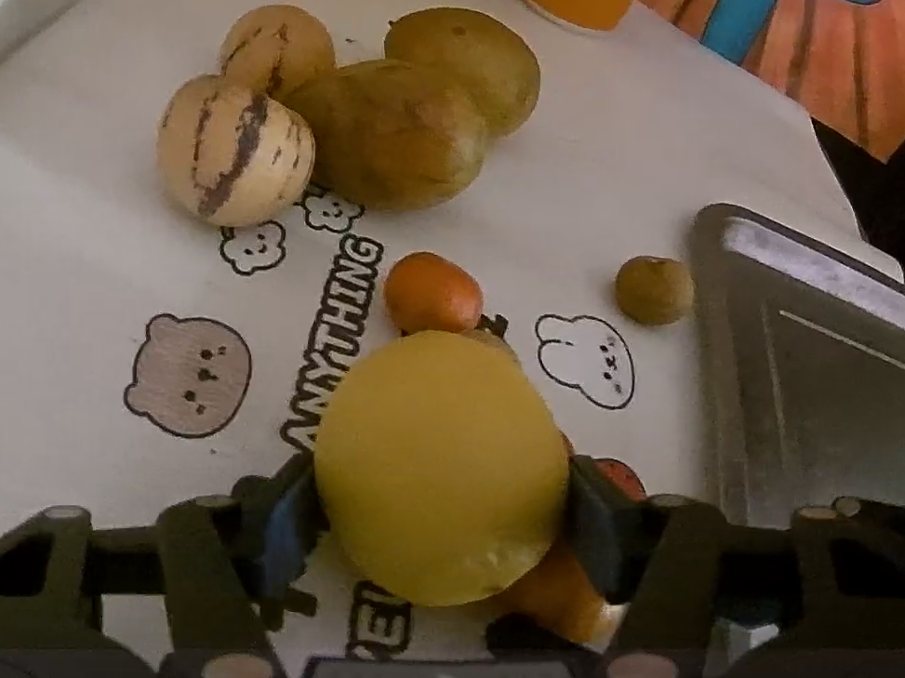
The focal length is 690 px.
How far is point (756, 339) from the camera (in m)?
0.277
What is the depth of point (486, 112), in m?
0.265
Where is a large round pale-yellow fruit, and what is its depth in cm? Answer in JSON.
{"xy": [442, 458], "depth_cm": 12.8}
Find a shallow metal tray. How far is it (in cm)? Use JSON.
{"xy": [840, 383], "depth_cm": 28.0}
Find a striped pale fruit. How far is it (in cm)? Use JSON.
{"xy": [235, 156], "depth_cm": 18.2}
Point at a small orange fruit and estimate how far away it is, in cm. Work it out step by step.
Location: (426, 291)
Opposite edges: (384, 293), (480, 291)
Size in the image = sqrt((480 - 384)^2 + (293 - 291)^2) = 96 px
Actual size: about 2.8 cm
Depth = focal length * actual size / size in the image = 690 * 2.8 / 96 = 20.1 cm
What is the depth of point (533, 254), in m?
0.260
